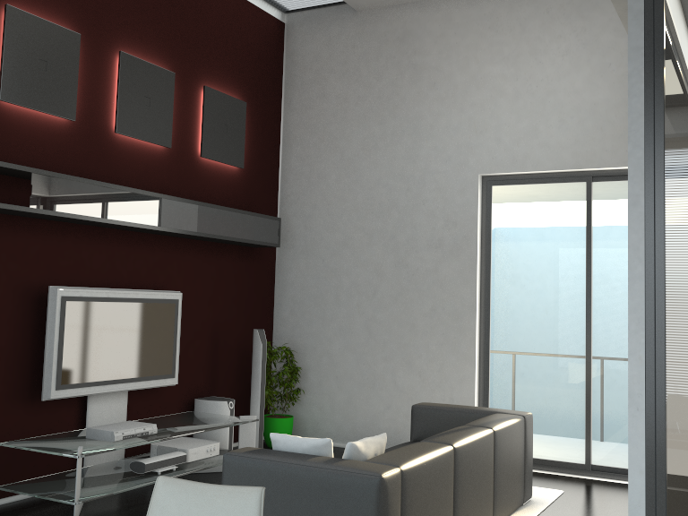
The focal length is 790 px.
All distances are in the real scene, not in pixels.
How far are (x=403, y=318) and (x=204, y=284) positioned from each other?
6.42 feet

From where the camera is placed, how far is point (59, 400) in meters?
5.93

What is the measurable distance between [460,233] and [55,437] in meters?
4.00

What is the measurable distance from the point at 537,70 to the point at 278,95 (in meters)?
2.80

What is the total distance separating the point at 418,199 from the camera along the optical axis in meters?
7.83

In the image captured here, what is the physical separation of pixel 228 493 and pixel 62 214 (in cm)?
395

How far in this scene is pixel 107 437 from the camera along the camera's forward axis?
5.57 m

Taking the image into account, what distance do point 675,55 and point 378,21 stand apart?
19.6ft

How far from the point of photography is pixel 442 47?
25.6ft

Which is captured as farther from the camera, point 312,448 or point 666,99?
point 312,448

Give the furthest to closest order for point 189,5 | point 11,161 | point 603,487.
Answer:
point 189,5 > point 603,487 > point 11,161

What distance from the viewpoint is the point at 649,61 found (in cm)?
255

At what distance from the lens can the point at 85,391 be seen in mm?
5904

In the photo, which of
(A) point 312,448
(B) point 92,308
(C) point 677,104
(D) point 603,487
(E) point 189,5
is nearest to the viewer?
(C) point 677,104

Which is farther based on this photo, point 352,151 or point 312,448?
point 352,151

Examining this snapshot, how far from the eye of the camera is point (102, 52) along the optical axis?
6278 mm

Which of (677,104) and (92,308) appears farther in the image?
(92,308)

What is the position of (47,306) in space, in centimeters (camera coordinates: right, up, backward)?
(-211, -35, -565)

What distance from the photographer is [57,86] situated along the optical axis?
5.81 metres

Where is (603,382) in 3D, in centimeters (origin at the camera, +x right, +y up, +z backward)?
(228, -110, -704)

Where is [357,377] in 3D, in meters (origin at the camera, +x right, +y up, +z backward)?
(0.14, -1.20, -8.01)

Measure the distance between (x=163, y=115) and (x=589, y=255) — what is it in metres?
3.96

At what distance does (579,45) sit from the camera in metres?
7.18
